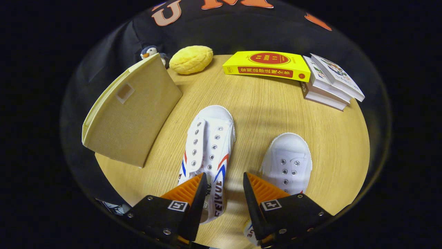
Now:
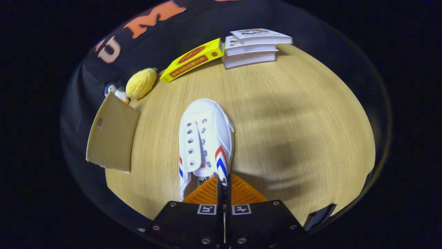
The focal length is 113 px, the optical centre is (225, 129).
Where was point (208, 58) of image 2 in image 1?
[292, 76]
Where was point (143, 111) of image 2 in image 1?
[186, 93]
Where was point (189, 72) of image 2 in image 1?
[262, 77]
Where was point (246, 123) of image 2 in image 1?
[313, 168]
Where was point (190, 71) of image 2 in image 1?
[264, 77]
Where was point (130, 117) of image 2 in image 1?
[169, 95]
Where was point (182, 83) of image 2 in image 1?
[251, 85]
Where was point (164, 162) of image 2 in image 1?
hidden
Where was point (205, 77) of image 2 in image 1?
[282, 94]
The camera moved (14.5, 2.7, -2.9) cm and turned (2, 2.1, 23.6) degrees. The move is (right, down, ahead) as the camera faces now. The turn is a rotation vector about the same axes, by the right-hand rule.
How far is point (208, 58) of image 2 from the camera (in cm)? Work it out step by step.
Same point in image 1: (292, 76)
Lens distortion: too large to triangulate
Estimated depth ≈ 27.7 cm
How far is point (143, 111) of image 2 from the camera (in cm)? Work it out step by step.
Same point in image 1: (186, 93)
Lens distortion: too large to triangulate
Estimated depth ≈ 34.6 cm
